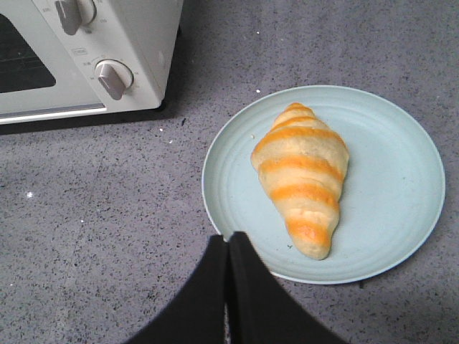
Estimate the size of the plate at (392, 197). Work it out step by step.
Real size ≈ 19.3 cm
Edge pixels: (202, 184), (444, 184)
Size in the image = 444 - 202 = 242 px
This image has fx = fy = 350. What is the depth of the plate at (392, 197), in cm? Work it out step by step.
Distance from the camera = focal length · real size / size in the image = 350 · 19.3 / 242 = 27.9 cm
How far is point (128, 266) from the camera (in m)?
0.311
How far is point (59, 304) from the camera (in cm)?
30.2
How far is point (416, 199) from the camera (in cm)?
28.8
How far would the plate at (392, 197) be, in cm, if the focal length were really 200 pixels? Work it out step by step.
Distance from the camera = focal length · real size / size in the image = 200 · 19.3 / 242 = 16.0 cm
